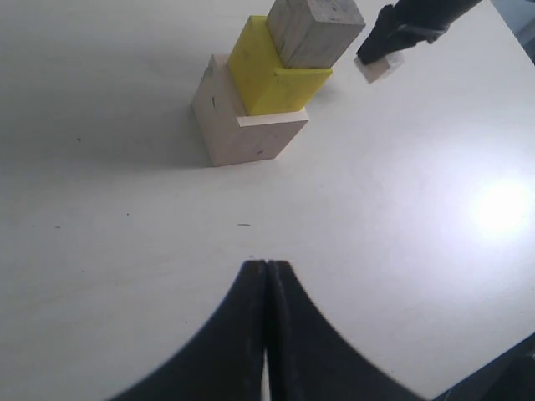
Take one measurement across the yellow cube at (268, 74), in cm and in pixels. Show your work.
Actual size ≈ 8.3 cm
Edges: (234, 47), (306, 104)
Size in pixels = √((306 - 234)² + (104 - 47)²) = 92 px
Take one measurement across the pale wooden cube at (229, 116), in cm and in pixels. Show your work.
Actual size ≈ 10.8 cm
Edges: (195, 93), (280, 151)
Size in pixels = √((280 - 195)² + (151 - 93)²) = 103 px
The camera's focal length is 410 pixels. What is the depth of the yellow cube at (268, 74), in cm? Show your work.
Distance = focal length × actual size / size in pixels = 410 × 8.3 / 92 = 37.0 cm
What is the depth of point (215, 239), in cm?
39.2
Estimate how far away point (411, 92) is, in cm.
63.4
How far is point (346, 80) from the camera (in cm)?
58.2
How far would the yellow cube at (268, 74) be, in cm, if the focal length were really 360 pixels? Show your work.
Distance = focal length × actual size / size in pixels = 360 × 8.3 / 92 = 32.5 cm
